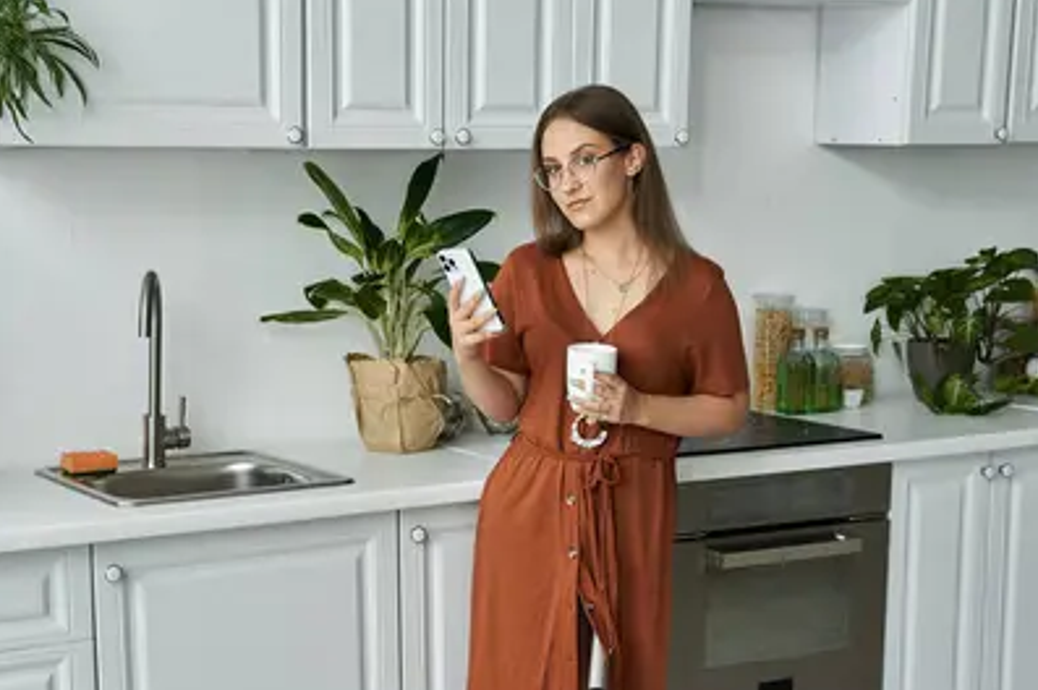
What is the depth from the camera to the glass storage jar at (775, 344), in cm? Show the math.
Opposite edges: (774, 293), (771, 411)
Actual size across the view ≈ 26.7 cm
Apparent size = √((774 - 771)² + (411 - 293)²) = 118 px
Focal length ≈ 1960 px
Distance from the camera = focal length × actual size / apparent size = 1960 × 26.7 / 118 = 443.5 cm
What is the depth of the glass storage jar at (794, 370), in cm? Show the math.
Opposite edges: (797, 327), (792, 414)
Actual size across the view ≈ 19.6 cm
Apparent size = √((797 - 792)² + (414 - 327)²) = 87 px
Distance from the camera = focal length × actual size / apparent size = 1960 × 19.6 / 87 = 441.6 cm
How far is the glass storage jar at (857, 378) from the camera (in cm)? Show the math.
Opposite edges: (852, 343), (862, 404)
Actual size across the view ≈ 14.3 cm
Apparent size = √((862 - 852)² + (404 - 343)²) = 62 px
Distance from the camera = focal length × actual size / apparent size = 1960 × 14.3 / 62 = 452.1 cm
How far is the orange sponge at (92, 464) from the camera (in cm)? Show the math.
Opposite edges: (58, 463), (119, 462)
Actual size across the view ≈ 11.1 cm
Apparent size = √((119 - 58)² + (463 - 462)²) = 61 px
Distance from the camera = focal length × actual size / apparent size = 1960 × 11.1 / 61 = 356.7 cm
